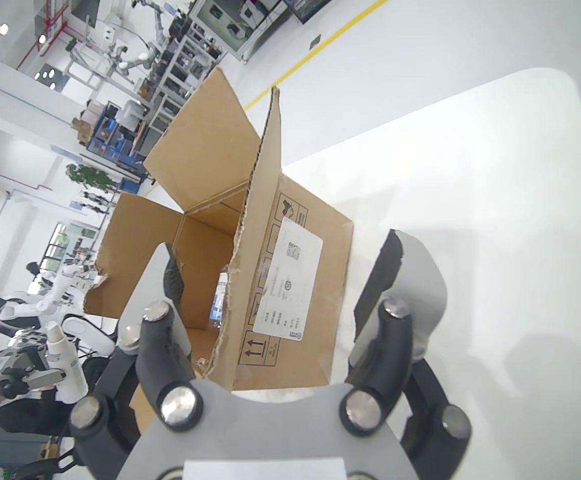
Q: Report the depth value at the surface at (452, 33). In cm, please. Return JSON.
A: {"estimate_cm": 112.3}
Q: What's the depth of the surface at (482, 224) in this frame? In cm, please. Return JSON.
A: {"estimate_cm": 25.9}
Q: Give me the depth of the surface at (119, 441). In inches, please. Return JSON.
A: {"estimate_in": 2.3}
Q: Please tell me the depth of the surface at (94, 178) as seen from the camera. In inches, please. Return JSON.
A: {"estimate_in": 176.5}
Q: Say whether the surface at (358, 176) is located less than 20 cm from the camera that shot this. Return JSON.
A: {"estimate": false}
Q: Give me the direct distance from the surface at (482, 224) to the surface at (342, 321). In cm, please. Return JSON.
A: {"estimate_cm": 20.1}
